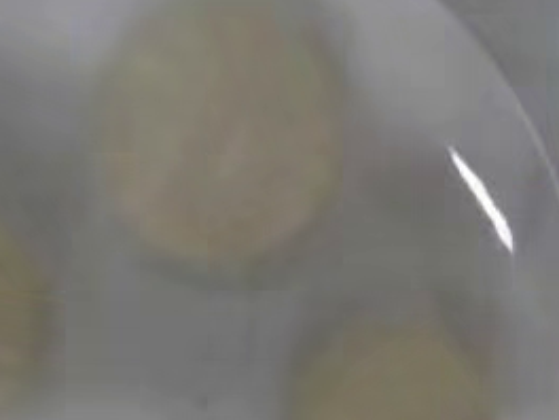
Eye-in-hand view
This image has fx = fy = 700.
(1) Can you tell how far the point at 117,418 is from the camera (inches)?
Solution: 8.9 in
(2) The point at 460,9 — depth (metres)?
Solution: 0.273 m
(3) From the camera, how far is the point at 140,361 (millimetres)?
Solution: 230 mm
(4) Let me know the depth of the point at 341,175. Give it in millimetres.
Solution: 249 mm
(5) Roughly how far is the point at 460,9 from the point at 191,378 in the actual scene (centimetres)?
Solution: 17.1 cm
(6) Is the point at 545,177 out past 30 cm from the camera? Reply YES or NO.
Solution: NO
